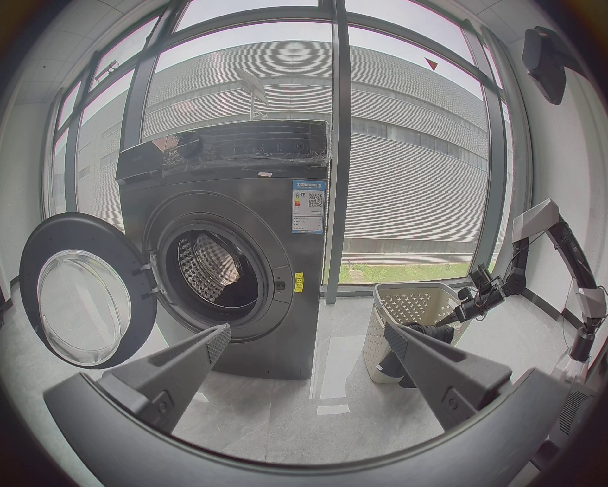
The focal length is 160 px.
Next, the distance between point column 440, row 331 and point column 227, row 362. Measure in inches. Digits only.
29.0
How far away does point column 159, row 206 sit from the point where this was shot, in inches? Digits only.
12.8
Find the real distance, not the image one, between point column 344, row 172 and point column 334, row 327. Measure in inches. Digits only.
32.7
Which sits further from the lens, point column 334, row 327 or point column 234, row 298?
point column 334, row 327
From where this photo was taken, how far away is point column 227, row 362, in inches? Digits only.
19.7
